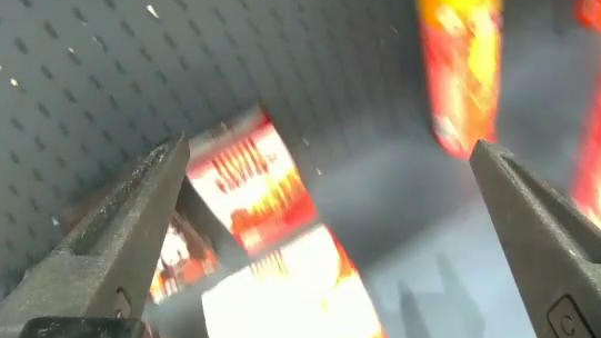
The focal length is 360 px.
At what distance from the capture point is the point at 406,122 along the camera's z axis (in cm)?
50.2

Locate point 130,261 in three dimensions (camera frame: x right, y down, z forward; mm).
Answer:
(-38, 21, 82)

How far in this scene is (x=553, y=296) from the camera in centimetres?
7.8

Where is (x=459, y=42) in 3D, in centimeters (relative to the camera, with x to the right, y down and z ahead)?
(14.8, -11.8, 34.1)

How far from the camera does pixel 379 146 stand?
19.36 inches

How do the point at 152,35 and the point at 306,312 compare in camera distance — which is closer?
the point at 306,312

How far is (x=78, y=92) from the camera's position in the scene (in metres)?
0.319

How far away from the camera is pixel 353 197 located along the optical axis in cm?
44.6

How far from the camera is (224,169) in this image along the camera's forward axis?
362 millimetres

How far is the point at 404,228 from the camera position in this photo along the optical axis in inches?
15.54

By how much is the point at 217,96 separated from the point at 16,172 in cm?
19.6

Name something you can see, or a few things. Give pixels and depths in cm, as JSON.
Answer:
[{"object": "red-and-white wafer boxes", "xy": [268, 177], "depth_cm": 39.3}]

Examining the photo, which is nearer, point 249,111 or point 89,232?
point 89,232

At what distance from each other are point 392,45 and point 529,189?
373 mm

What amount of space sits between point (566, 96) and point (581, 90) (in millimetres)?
20

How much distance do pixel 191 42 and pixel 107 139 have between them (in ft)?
0.405

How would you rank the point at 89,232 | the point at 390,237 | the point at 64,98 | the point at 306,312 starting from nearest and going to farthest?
the point at 89,232 → the point at 306,312 → the point at 64,98 → the point at 390,237

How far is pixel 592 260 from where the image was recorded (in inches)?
2.96
